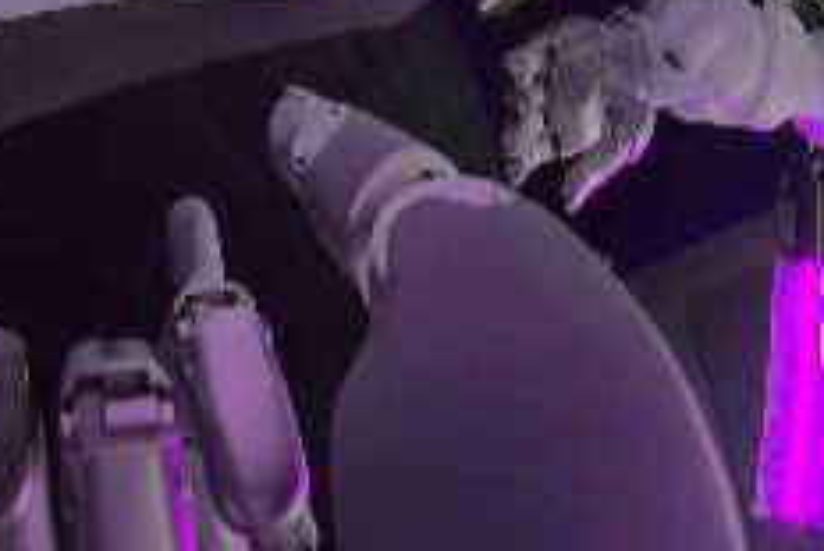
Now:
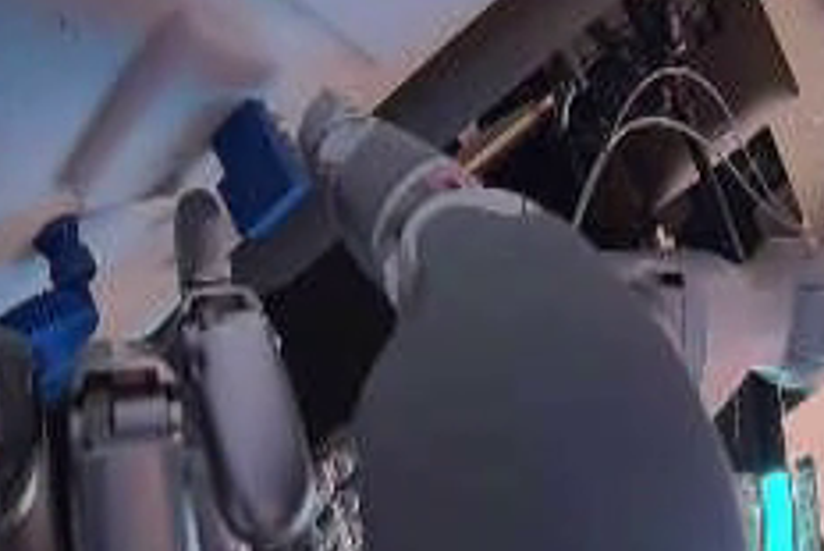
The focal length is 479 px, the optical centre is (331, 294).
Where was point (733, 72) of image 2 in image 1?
out of view
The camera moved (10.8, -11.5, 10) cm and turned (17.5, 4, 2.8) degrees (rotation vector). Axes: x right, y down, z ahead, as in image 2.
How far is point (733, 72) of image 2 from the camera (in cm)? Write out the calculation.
In image 1: out of view, so can't triangulate
Depth by eye ~ 100.4 cm
